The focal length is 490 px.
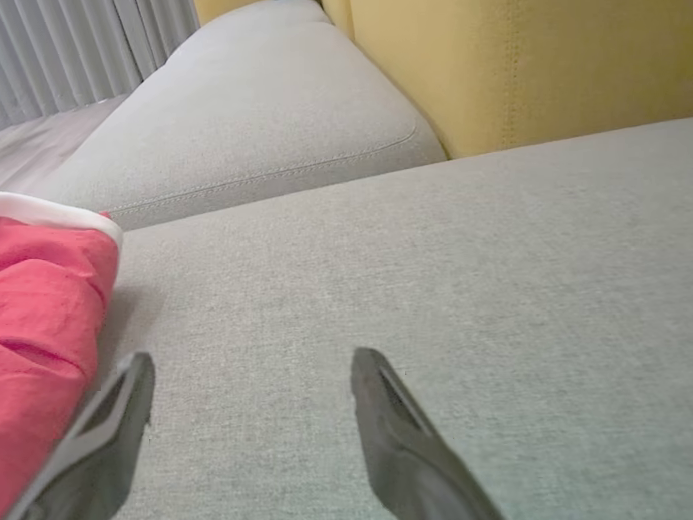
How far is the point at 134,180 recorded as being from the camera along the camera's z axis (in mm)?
584

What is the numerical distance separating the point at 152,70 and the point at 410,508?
155.15 inches

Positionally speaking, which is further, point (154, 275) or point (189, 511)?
point (154, 275)

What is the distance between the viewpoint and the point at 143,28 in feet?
11.06

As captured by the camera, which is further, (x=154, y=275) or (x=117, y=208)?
(x=117, y=208)

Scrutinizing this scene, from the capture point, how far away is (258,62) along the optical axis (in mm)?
968

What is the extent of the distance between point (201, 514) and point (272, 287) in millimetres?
128

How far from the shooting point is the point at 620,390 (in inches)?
7.08

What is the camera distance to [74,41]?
3.31 metres

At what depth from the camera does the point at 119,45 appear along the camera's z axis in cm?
337.9

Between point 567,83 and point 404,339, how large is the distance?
1.262 feet

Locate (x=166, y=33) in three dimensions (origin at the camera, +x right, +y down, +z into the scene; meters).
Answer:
(-1.229, -1.554, 3.410)

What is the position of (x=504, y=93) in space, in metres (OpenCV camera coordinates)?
(0.145, -0.155, 0.527)

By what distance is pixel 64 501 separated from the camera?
6.2 cm

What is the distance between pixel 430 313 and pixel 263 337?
0.07m

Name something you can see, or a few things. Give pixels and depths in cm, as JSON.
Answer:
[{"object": "yellow backrest", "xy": [585, 17], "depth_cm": 47.5}]

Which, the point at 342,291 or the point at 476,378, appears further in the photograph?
the point at 342,291

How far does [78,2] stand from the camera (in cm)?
320.9
